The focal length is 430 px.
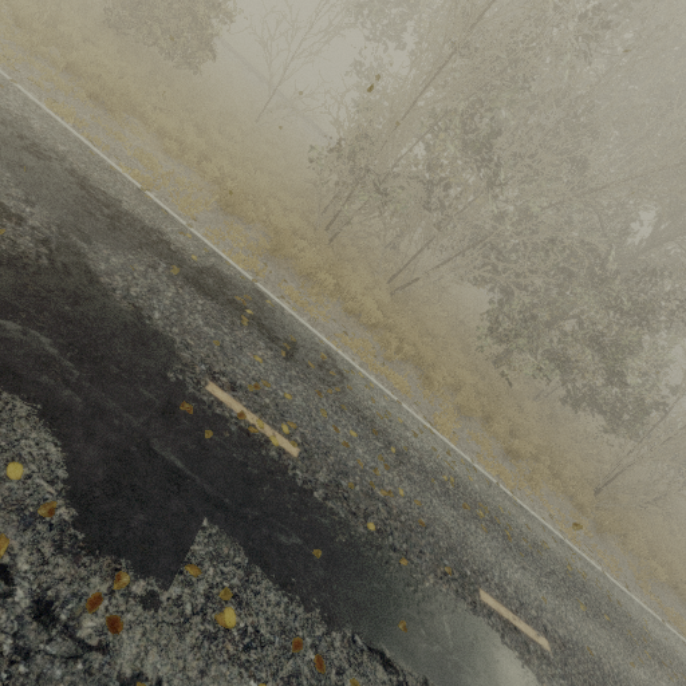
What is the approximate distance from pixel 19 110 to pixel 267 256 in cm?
533

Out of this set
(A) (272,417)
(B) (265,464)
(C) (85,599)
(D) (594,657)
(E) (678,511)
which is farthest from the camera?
(E) (678,511)

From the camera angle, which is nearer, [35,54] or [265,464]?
[265,464]

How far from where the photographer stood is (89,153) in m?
7.44

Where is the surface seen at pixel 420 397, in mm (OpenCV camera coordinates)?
(1890, 1345, 10896)

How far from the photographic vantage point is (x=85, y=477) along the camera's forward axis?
3.61 meters

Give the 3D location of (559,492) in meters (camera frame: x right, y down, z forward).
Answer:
(6.42, 4.45, 13.36)

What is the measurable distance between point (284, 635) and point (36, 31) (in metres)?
12.9

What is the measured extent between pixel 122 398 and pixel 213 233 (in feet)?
18.1

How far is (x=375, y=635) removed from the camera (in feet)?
15.3

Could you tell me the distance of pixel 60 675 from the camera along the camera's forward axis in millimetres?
2728

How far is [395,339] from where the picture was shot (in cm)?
1150

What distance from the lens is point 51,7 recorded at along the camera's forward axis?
11253 mm

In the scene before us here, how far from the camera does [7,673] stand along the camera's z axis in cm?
256

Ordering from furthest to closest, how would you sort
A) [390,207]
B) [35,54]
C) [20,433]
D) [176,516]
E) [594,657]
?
[390,207], [35,54], [594,657], [176,516], [20,433]

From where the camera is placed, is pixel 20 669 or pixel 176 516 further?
pixel 176 516

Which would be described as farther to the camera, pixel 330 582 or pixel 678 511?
pixel 678 511

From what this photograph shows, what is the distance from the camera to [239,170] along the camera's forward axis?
12814 millimetres

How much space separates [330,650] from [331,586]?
60 centimetres

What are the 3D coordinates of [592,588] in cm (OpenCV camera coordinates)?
(528, 523, 959)

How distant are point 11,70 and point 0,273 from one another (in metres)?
6.48

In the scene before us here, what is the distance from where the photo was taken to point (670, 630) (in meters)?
11.3

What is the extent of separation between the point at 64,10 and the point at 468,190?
1318 centimetres
